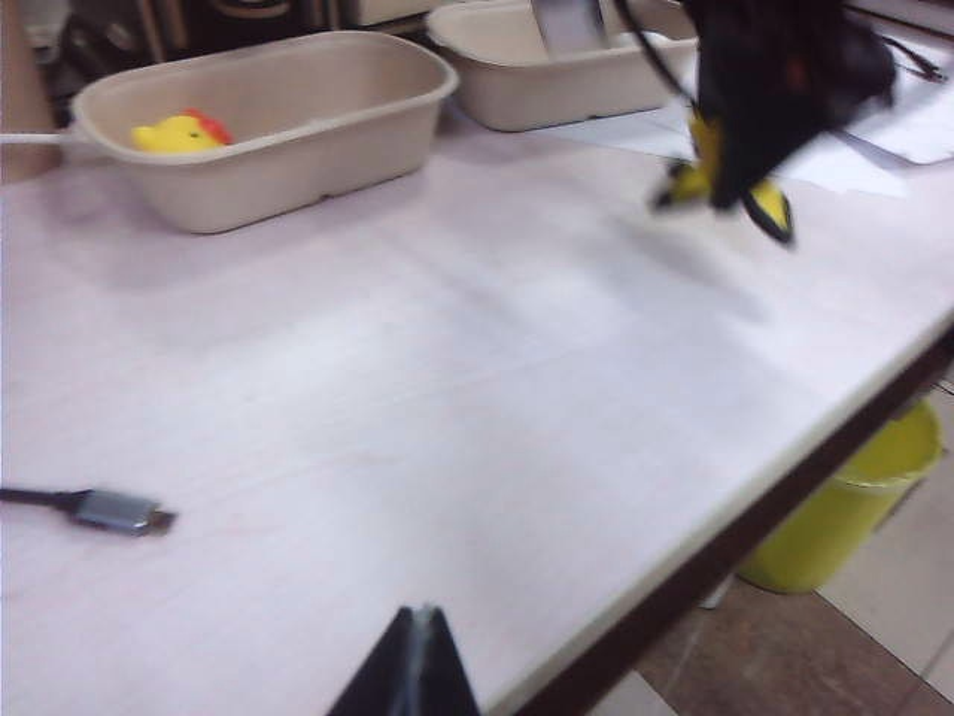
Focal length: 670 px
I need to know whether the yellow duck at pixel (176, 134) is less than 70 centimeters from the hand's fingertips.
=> Yes.
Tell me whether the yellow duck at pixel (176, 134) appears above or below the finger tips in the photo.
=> Above.
